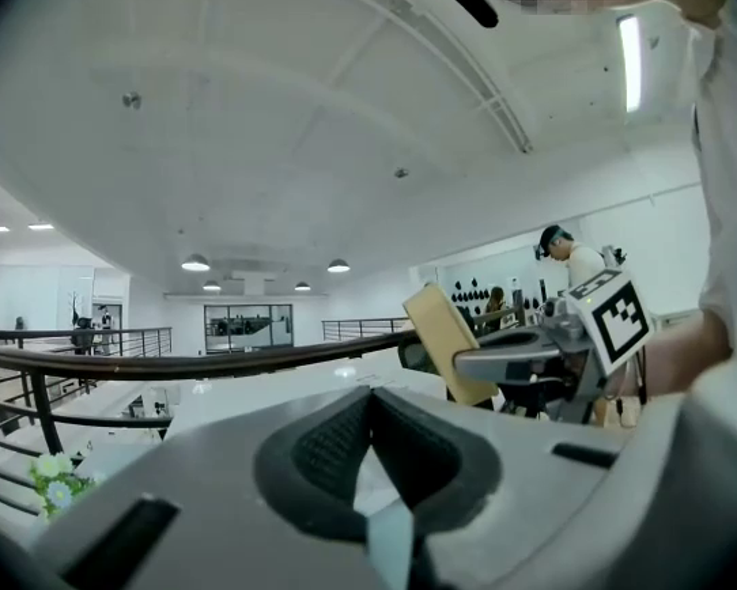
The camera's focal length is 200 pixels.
**Question:** Depth estimate for the spot at pixel (260, 276), please. No need to be exact. Tell me briefly.
**Answer:** 5.8 m or so.

**Question:** Depth estimate for the spot at pixel (511, 127), please. No need to be exact. Tell me briefly.
**Answer:** 1.9 m or so.

**Question:** Depth estimate for the spot at pixel (396, 212), please. No need to be exact. Tell me briefly.
**Answer:** 4.5 m or so.

**Question:** Depth estimate for the spot at pixel (491, 279), please. No need to be exact. Tell me briefly.
**Answer:** 4.7 m or so.

**Question:** Depth estimate for the spot at pixel (267, 146), please. No need to be exact. Tell me briefly.
**Answer:** 2.4 m or so.

